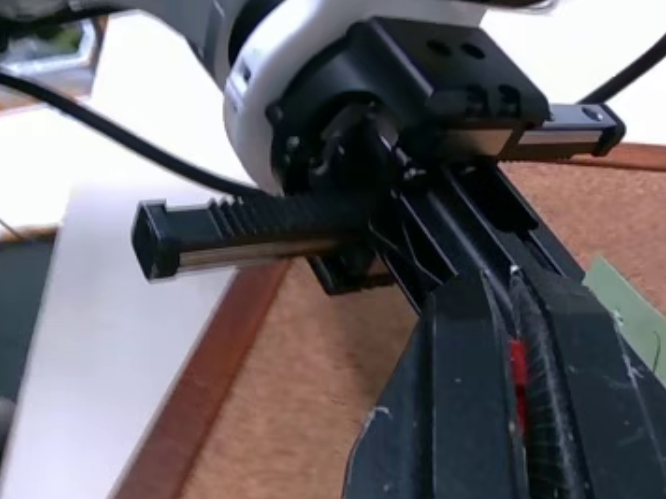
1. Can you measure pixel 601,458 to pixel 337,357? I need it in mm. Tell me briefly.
The distance separating pixel 601,458 and pixel 337,357 is roughly 183 millimeters.
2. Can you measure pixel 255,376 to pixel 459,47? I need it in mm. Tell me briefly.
The distance separating pixel 255,376 and pixel 459,47 is roughly 128 millimeters.
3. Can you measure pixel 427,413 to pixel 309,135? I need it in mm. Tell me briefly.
The distance separating pixel 427,413 and pixel 309,135 is roughly 104 millimeters.
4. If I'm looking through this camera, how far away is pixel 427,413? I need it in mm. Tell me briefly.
In this image, the depth of pixel 427,413 is roughly 68 millimeters.
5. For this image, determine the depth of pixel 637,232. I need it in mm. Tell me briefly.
The camera sees pixel 637,232 at a depth of 270 millimeters.
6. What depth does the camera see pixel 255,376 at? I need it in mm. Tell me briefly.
The distance from the camera to pixel 255,376 is 239 millimeters.
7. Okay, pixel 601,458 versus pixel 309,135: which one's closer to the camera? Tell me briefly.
Comparing pixel 601,458 with pixel 309,135, the nearer to the camera is pixel 601,458.
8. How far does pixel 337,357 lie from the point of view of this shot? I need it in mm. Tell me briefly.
From the viewpoint of this photo, pixel 337,357 is 241 millimeters away.
